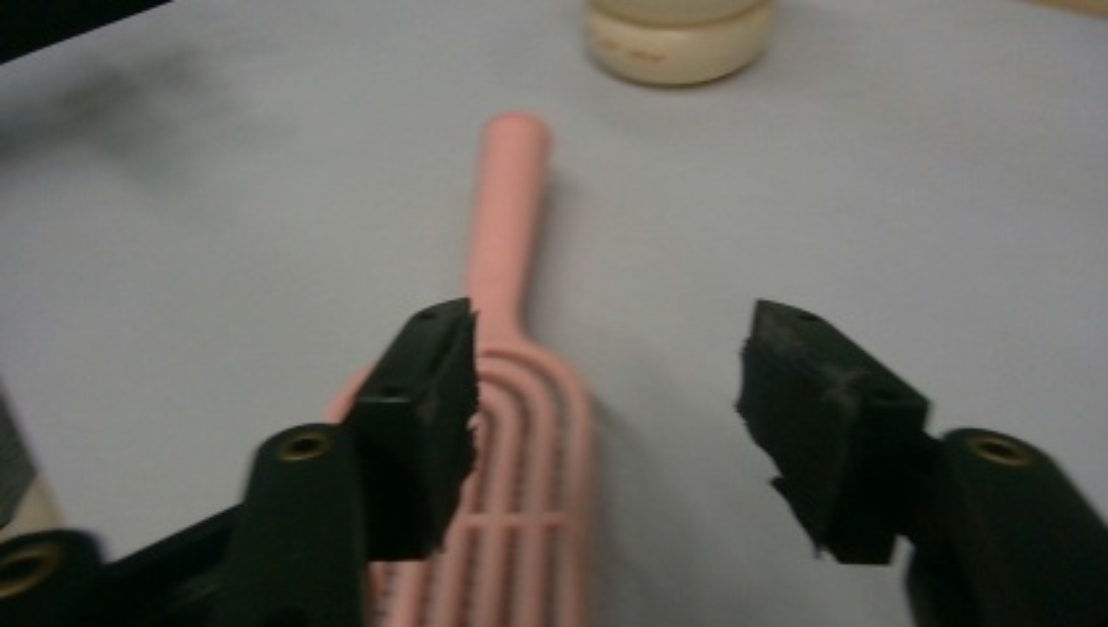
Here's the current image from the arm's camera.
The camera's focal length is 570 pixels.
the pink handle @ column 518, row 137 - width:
2.3 centimetres
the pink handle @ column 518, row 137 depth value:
22.5 centimetres
